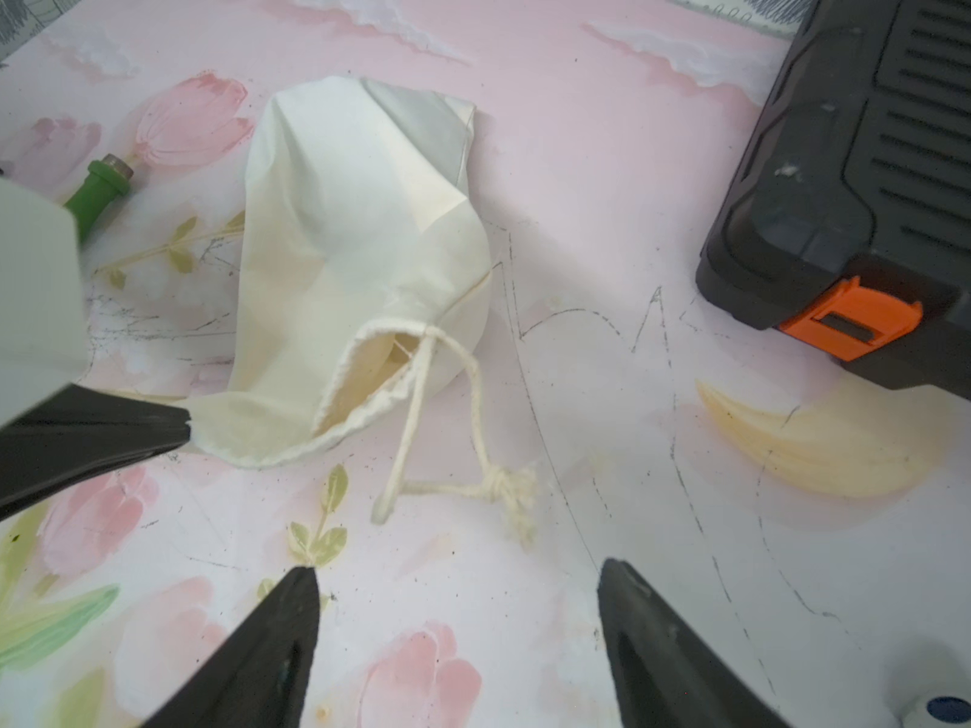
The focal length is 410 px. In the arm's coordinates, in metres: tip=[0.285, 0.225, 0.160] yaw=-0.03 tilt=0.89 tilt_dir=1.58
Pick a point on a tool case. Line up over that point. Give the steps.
Tool case: pixel (918, 157)
Going straight down, the gripper lands at: (468, 567)
Gap right in the image ≈ 0.230 m
Gap up in the image ≈ 0.180 m
Image right, in the arm's axes = (cos(yaw), sin(yaw)) = (cos(-0.03), sin(-0.03)) = (1.000, -0.030)
Image up, in the arm's axes = (-sin(yaw), cos(yaw)) = (0.030, 1.000)
Move = gap right * image right + gap up * image up = 0.230 * (1.000, -0.030) + 0.180 * (0.030, 1.000) = (0.235, 0.173) m
Goal = tip + move = (0.285, 0.225) + (0.235, 0.173) = (0.520, 0.398) m
Distance to move = sqrt(0.235^2 + 0.173^2) = 0.292 m
Already lined up (within 0.02 m)? 0.292 >= 0.02, so no
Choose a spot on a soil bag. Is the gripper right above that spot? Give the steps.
Soil bag: pixel (357, 208)
Going straight down, the gripper lands at: (468, 567)
Gap right in the image ≈ -0.067 m
Gap up in the image ≈ 0.184 m
Image right, in the arm's axes = (cos(yaw), sin(yaw)) = (cos(-0.03), sin(-0.03)) = (1.000, -0.030)
Image up, in the arm's axes = (-sin(yaw), cos(yaw)) = (0.030, 1.000)
Move = gap right * image right + gap up * image up = -0.067 * (1.000, -0.030) + 0.184 * (0.030, 1.000) = (-0.061, 0.186) m
Goal = tip + move = (0.285, 0.225) + (-0.061, 0.186) = (0.224, 0.411) m
Distance to move = sqrt((-0.061)^2 + 0.186^2) = 0.196 m
Lined up (within 0.02 m)? 0.196 >= 0.02, so no
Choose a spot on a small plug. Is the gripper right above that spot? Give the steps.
Small plug: pixel (98, 188)
Going straight down, the gripper lands at: (468, 567)
Gap right in the image ≈ -0.294 m
Gap up in the image ≈ 0.247 m
Image right, in the arm's axes = (cos(yaw), sin(yaw)) = (cos(-0.03), sin(-0.03)) = (1.000, -0.030)
Image up, in the arm's axes = (-sin(yaw), cos(yaw)) = (0.030, 1.000)
Move = gap right * image right + gap up * image up = -0.294 * (1.000, -0.030) + 0.247 * (0.030, 1.000) = (-0.287, 0.256) m
Goal = tip + move = (0.285, 0.225) + (-0.287, 0.256) = (-0.002, 0.481) m
Distance to move = sqrt((-0.287)^2 + 0.256^2) = 0.385 m
Lined up (within 0.02 m)? 0.385 >= 0.02, so no
